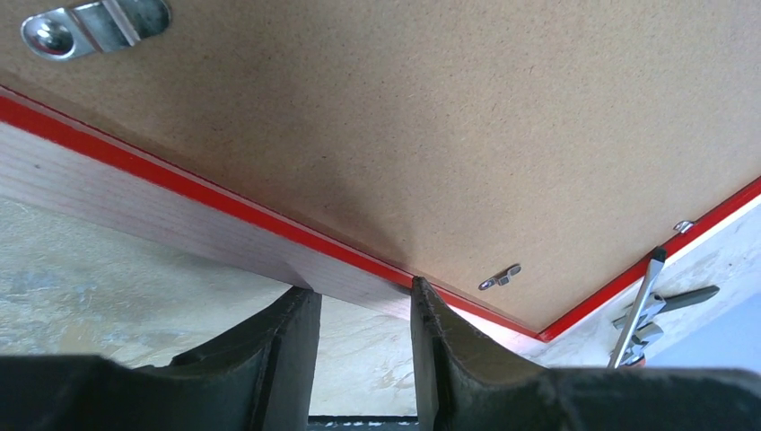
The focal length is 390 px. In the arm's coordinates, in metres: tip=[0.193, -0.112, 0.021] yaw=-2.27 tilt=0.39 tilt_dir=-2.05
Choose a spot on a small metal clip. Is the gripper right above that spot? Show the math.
Small metal clip: pixel (104, 26)
Spot straight below the gripper: (365, 282)
Gap right in the image ~ -0.048 m
Gap up in the image ~ 0.096 m
Image right, in the arm's axes = (cos(yaw), sin(yaw)) = (cos(-2.27), sin(-2.27)) = (-0.644, -0.765)
Image up, in the arm's axes = (-sin(yaw), cos(yaw)) = (0.765, -0.644)
Move = gap right * image right + gap up * image up = -0.048 * (-0.644, -0.765) + 0.096 * (0.765, -0.644) = (0.104, -0.025) m
Target = tip + move = (0.193, -0.112) + (0.104, -0.025) = (0.297, -0.137) m
Distance to move = sqrt(0.104**2 + (-0.025)**2) = 0.107 m
Lined up (within 0.02 m)? 0.107 >= 0.02, so no
